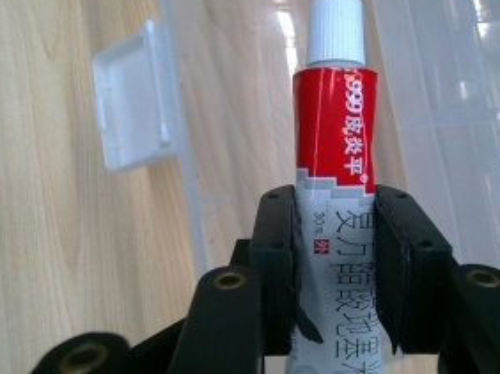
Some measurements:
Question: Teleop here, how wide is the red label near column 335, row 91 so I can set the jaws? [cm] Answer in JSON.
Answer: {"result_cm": 1.8}

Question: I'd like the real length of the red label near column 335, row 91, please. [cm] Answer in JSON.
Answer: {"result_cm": 2.6}

